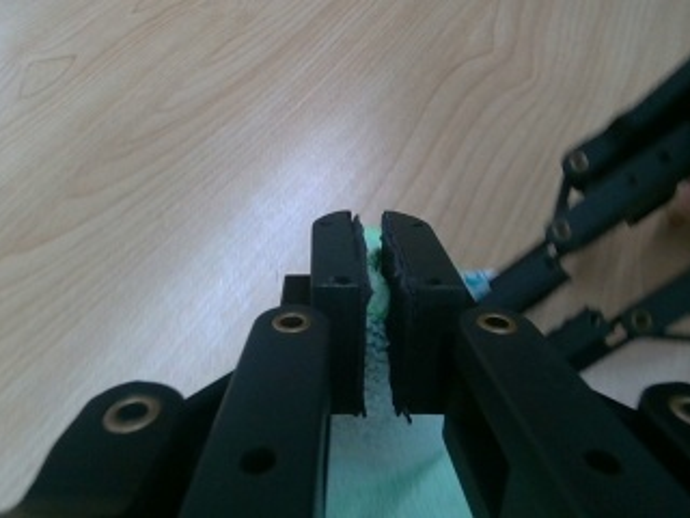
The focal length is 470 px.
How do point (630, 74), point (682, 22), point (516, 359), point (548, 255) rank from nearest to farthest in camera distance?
point (516, 359) < point (548, 255) < point (630, 74) < point (682, 22)

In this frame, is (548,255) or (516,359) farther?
(548,255)

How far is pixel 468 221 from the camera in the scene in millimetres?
210

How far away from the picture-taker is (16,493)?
14.5cm

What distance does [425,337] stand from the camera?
0.086 metres

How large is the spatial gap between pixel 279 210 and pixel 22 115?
0.117m

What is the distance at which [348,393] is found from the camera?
9.0 cm

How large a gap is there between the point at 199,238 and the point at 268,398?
13.7 centimetres

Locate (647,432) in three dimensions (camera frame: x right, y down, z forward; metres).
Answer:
(0.039, 0.022, 0.061)

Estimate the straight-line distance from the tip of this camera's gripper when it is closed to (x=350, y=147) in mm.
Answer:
116

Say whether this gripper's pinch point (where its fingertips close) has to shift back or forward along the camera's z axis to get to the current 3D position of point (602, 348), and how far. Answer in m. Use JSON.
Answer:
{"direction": "forward", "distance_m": 0.032}

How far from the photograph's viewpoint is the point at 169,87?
0.213m

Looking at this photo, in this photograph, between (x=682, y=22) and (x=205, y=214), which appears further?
(x=682, y=22)

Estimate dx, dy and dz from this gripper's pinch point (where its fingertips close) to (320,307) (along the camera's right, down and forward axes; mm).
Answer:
(-12, 7, -24)

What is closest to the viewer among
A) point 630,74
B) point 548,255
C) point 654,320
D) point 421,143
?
point 654,320

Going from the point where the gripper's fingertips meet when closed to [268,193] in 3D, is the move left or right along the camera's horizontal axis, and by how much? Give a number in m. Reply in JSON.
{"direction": "left", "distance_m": 0.041}

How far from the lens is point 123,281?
0.175 metres

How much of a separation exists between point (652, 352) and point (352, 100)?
0.174m

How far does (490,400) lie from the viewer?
0.212ft

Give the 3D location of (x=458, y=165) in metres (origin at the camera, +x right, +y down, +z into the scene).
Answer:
(0.053, -0.044, 0.221)

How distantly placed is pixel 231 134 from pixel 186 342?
94 millimetres

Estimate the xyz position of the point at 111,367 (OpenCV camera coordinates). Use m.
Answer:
(-0.083, 0.038, 0.163)

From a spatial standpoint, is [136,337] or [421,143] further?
[421,143]

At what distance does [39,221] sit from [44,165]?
0.085 ft

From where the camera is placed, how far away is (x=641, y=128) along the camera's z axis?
147 millimetres

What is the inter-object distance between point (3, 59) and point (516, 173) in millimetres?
241

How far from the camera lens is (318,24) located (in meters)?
0.243
